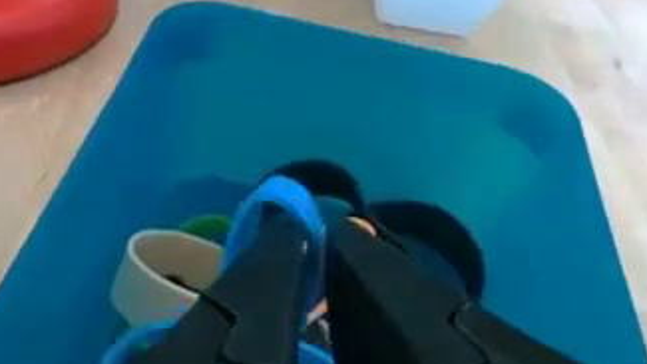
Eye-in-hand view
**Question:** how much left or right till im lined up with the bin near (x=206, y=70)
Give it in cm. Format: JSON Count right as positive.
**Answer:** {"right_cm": -2.4}

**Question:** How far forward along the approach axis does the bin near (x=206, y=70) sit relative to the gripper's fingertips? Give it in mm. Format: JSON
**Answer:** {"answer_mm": 113}

